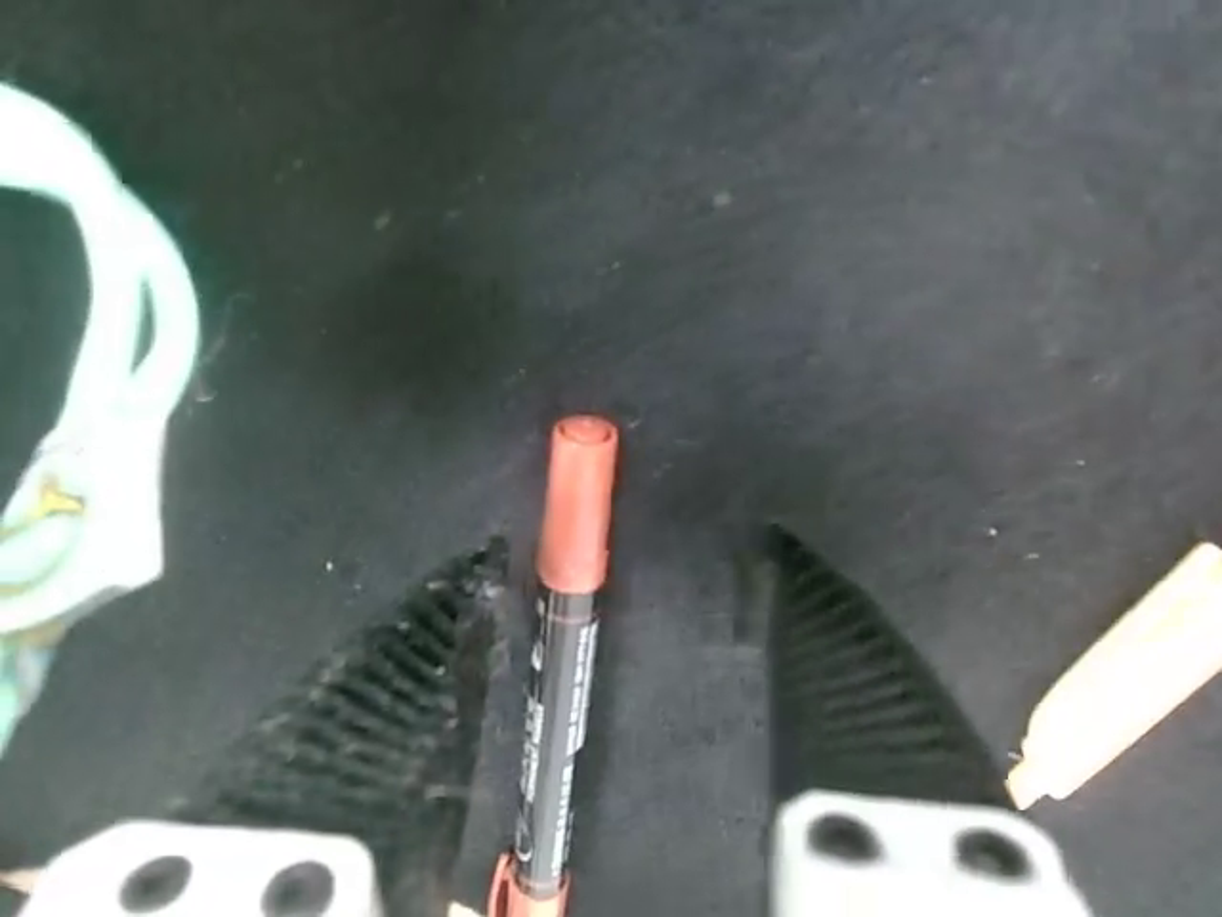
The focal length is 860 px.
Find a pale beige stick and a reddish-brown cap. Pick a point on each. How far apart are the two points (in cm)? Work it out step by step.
Pale beige stick: at (1127, 669), depth ≈ 14.1 cm
Reddish-brown cap: at (577, 512), depth ≈ 13.0 cm
Offset across the image ≈ 9.3 cm
Depth offset = 14.1 - 13.0 = 1.1 cm
Distance = √(offset across the image² + depth offset²) = √(9.3² + 1.1²) = 9.4 cm
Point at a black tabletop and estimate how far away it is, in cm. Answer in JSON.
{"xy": [898, 213], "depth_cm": 11.2}
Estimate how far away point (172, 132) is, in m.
0.111
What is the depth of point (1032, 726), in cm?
15.2
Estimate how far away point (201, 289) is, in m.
0.122
